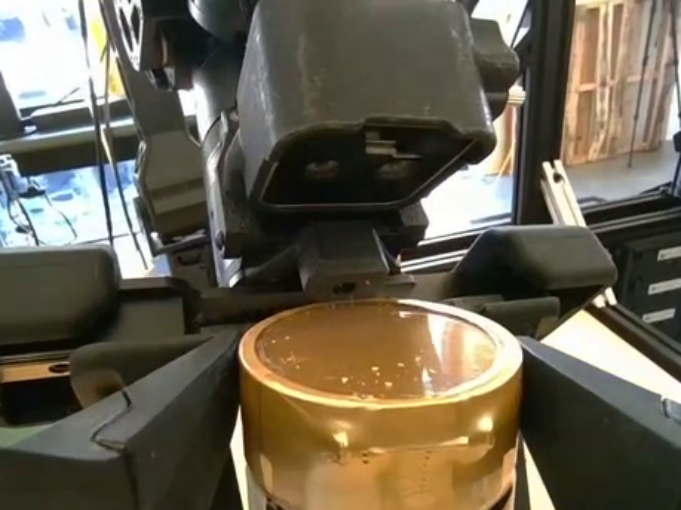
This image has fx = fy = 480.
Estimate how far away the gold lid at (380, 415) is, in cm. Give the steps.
Real span ≈ 5.0 cm
Endpoints: (242, 415), (518, 415)
Apparent span = 518 - 242 = 276 px
Depth = focal length * real span / apparent span = 480 * 5.0 / 276 = 8.7 cm
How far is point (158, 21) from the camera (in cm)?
17.8
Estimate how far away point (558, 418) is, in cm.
8.5
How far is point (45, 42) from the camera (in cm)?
261.2
